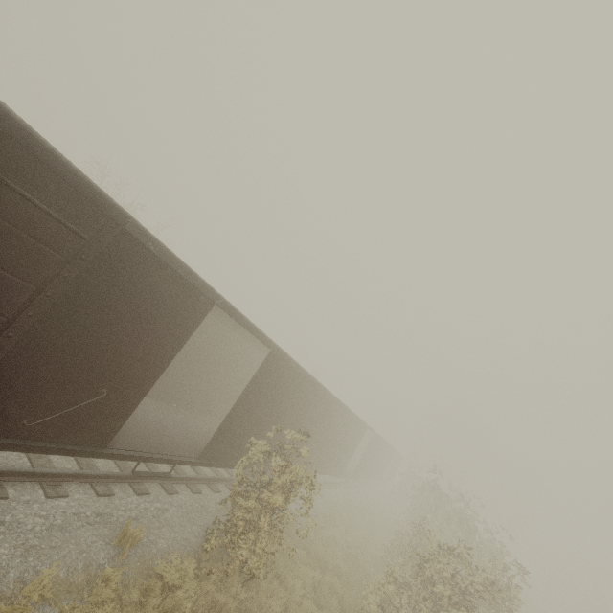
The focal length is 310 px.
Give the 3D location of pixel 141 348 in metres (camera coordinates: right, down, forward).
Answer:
(-3.00, 0.76, 5.56)

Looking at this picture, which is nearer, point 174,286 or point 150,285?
point 150,285

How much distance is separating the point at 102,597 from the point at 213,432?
6.20m

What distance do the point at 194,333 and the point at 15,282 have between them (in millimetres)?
6981

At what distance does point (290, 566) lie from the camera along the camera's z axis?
9742mm

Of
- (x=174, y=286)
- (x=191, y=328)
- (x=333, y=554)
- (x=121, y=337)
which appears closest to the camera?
(x=121, y=337)

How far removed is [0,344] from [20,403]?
99 cm

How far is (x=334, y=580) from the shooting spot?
9.65m

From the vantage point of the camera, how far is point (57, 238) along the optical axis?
407 cm

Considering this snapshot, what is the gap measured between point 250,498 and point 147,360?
4.40 meters

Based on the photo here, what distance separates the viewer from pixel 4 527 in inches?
188

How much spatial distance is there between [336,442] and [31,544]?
1381 cm

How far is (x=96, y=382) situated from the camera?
514 centimetres

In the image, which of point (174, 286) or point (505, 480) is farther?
point (505, 480)

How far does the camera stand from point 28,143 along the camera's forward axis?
3504 millimetres

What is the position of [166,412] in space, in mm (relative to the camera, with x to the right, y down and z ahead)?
(-4510, 3402, 9852)

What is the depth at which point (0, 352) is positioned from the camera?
4035mm

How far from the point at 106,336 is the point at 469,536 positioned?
851 inches

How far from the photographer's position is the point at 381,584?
9.39 m

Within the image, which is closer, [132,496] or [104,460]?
[132,496]

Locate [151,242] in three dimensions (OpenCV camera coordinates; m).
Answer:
(-2.46, -1.01, 4.88)

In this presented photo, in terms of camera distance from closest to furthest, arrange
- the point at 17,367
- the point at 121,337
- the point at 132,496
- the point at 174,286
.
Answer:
the point at 17,367 → the point at 121,337 → the point at 174,286 → the point at 132,496

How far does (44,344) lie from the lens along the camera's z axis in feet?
14.3
